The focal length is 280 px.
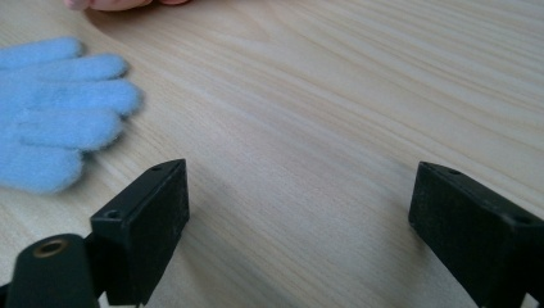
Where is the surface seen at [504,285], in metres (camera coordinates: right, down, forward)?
(0.051, 0.028, 0.060)

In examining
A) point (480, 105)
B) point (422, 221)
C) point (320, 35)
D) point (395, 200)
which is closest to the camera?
point (422, 221)

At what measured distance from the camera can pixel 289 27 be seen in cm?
15.4

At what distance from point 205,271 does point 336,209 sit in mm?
52

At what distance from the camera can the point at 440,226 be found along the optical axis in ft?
0.252

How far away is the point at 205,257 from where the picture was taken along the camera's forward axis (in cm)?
9.7

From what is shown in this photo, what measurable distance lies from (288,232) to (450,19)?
0.152 meters

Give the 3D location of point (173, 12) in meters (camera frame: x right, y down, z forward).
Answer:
(-0.056, -0.082, 0.160)

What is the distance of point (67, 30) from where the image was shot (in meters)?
0.152

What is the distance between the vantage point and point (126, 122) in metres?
0.124

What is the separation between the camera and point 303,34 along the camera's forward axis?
15.1cm

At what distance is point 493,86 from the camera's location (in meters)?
0.132

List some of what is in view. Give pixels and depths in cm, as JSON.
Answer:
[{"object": "light blue glove", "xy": [57, 109], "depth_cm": 11.3}]

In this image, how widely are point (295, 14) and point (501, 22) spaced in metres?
0.114

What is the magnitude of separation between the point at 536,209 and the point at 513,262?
0.216 feet

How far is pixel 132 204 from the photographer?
0.063 m

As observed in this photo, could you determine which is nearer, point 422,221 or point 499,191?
point 422,221

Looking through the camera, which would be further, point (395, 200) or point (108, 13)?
point (108, 13)
